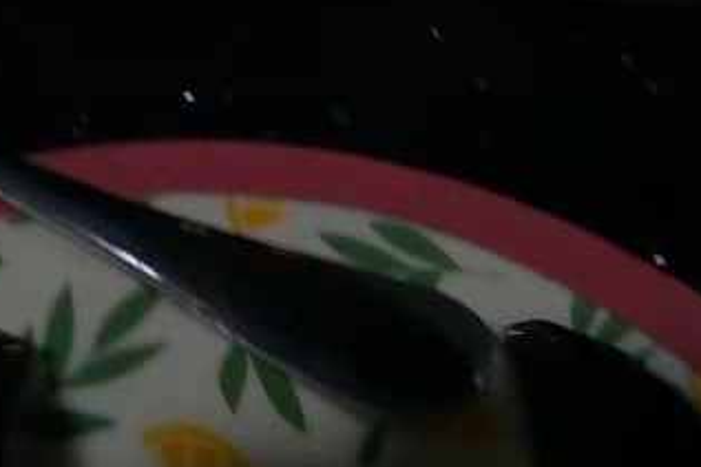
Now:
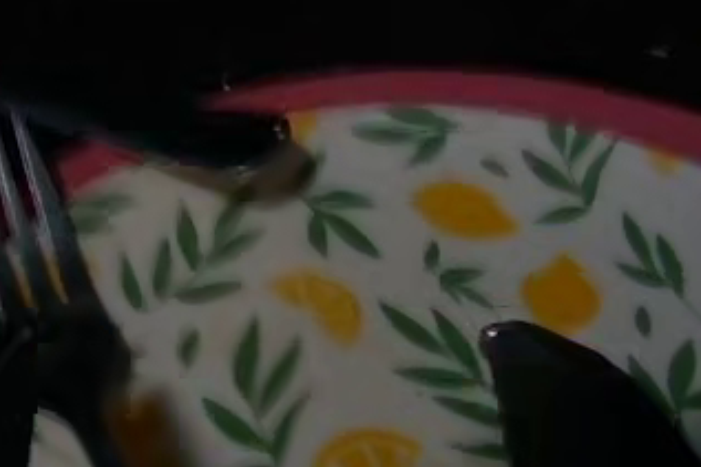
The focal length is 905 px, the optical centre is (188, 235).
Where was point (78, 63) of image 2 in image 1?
[19, 15]
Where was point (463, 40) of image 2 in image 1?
[503, 119]
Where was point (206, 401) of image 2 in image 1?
out of view
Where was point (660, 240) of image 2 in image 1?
out of view
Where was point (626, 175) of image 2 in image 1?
hidden
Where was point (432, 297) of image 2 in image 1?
out of view
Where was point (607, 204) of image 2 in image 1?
hidden
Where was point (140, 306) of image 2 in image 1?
out of view
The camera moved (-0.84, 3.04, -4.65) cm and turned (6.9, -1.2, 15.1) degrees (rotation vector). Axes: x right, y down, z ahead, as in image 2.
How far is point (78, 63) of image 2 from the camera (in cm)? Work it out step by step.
Match in image 1: (19, 15)
Lens distortion: small
Without the rotation = (19, 15) rotated by (-6.9, 1.2, -15.1) degrees = (5, 175)
Shift in y = 175 - 63 = 112 px
Pixels from centre = 175 - 235 = -60 px
Depth = (focal length × move down - pixels from centre × move ahead) / shift = (905 × 3.04 - (-60) × (-4.65)) / 112 = (2751.2 - 279) / 112 = 2472.2 / 112 = 22.1 cm
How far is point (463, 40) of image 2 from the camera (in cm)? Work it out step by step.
Match in image 1: (503, 119)
Lens distortion: small
Without the rotation = (503, 119) rotated by (-6.9, 1.2, -15.1) degrees = (493, 147)
Shift in y = 147 - 40 = 107 px
Pixels from centre = 147 - 235 = -88 px
Depth = (focal length × move down - pixels from centre × move ahead) / shift = (905 × 3.04 - (-88) × (-4.65)) / 107 = (2751.2 - 409.2) / 107 = 2342 / 107 = 21.9 cm
